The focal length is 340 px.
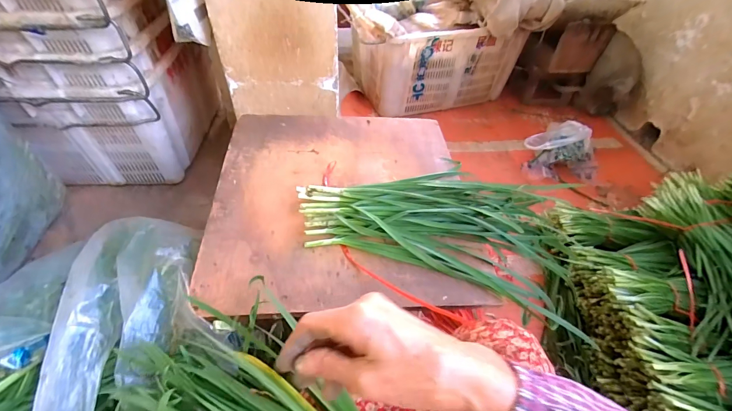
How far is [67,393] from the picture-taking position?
38.5cm

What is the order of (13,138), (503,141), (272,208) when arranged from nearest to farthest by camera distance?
(272,208), (13,138), (503,141)

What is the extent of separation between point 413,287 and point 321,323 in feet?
0.81

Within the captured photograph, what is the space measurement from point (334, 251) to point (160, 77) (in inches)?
30.10

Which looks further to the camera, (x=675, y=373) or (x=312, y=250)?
(x=675, y=373)

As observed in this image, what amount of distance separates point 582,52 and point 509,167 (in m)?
0.53

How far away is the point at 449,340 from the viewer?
231 mm

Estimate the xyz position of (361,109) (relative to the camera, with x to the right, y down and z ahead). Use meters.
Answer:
(-0.018, -0.397, 1.402)

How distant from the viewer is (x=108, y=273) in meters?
0.52

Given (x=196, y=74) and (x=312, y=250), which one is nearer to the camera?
(x=312, y=250)

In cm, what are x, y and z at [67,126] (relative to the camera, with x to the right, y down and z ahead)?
(-77.4, -20.5, 87.8)

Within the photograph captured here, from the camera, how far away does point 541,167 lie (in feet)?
3.83

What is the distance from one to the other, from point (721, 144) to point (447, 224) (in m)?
1.14

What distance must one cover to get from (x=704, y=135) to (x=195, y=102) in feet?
5.54

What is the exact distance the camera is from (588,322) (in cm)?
77.5

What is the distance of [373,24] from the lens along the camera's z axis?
1117mm

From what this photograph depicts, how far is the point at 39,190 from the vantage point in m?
0.89

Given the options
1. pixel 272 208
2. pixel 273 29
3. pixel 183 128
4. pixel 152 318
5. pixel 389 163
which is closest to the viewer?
pixel 152 318

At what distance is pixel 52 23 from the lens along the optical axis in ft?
2.25

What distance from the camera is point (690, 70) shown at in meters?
1.12

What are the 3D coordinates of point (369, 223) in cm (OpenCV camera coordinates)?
(0.6, 2.7, 51.0)

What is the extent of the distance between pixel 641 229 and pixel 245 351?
3.048ft
